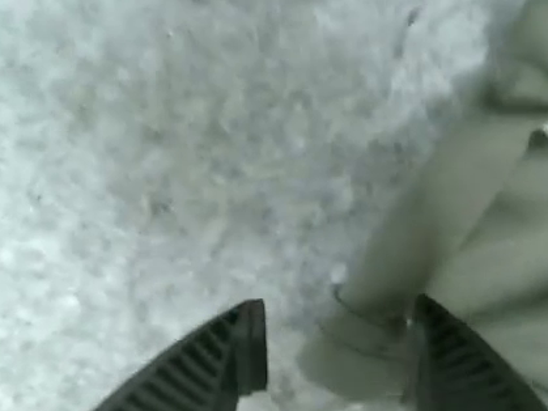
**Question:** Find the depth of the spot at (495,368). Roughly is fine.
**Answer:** ~10 centimetres.

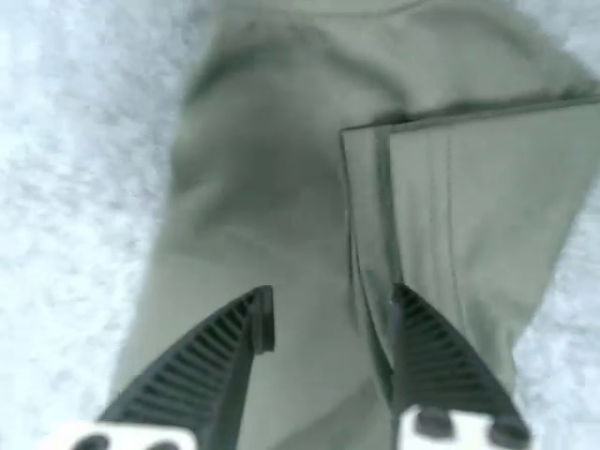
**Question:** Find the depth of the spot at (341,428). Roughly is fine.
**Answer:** ~19 centimetres.

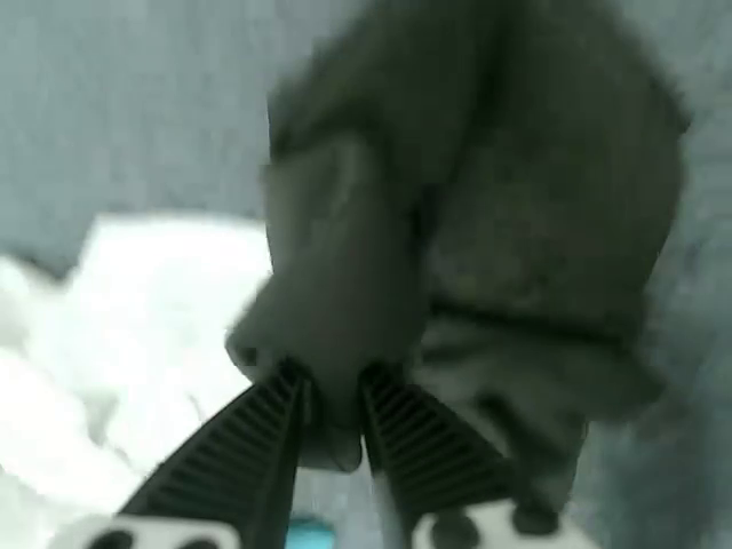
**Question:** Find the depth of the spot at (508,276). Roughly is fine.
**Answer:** ~21 centimetres.

